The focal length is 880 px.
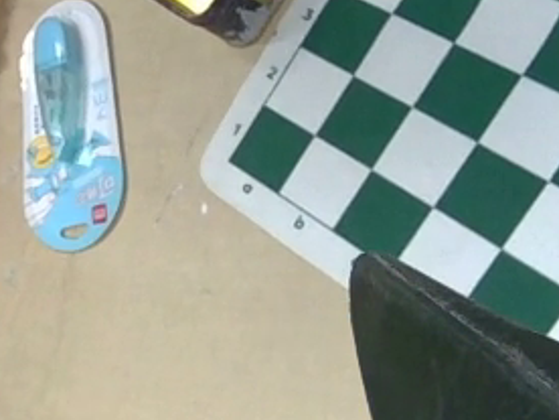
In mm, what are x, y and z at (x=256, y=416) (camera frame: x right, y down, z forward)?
(-14, 109, 477)

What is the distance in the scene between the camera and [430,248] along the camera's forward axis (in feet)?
1.476

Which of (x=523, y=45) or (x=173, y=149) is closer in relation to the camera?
(x=523, y=45)

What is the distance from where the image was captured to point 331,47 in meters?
0.487

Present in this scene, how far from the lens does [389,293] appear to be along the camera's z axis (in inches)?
5.37

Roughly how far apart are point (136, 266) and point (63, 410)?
102mm

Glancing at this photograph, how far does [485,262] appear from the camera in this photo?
0.438m

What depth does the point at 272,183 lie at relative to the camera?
49.1cm

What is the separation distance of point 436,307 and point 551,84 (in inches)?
13.29

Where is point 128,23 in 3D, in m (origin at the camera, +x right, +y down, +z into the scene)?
(-0.096, -0.119, 0.551)

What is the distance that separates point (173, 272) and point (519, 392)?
42.2cm

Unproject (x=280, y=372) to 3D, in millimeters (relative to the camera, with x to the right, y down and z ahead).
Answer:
(-2, 85, 474)

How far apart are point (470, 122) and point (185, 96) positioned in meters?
0.166

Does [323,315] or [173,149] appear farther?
[173,149]

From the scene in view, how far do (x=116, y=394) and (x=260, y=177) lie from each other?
6.07 inches

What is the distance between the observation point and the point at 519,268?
431mm

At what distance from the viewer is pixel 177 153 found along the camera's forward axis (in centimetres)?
52.2

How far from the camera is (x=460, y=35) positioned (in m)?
0.458

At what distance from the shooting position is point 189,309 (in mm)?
503

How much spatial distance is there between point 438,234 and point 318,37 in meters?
0.126
